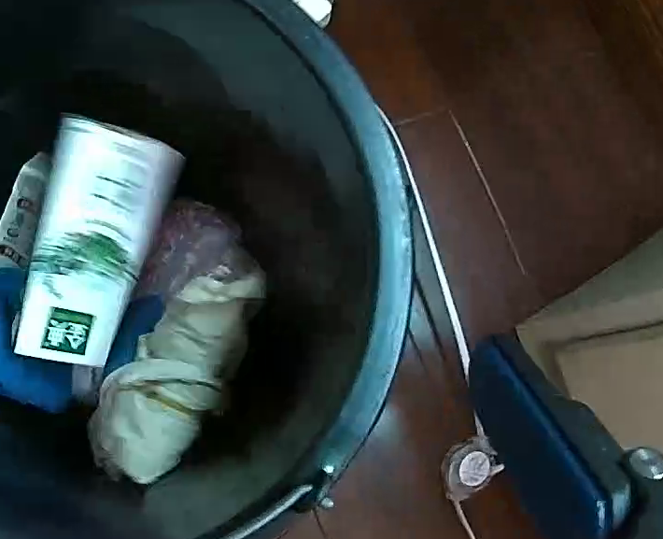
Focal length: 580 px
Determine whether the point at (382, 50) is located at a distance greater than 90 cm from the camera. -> no
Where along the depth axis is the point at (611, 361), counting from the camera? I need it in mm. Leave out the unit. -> 347
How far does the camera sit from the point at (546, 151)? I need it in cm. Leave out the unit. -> 52
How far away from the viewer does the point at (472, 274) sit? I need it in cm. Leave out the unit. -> 47
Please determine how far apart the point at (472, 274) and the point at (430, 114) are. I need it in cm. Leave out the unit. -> 14
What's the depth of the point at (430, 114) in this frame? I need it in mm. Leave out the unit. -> 489
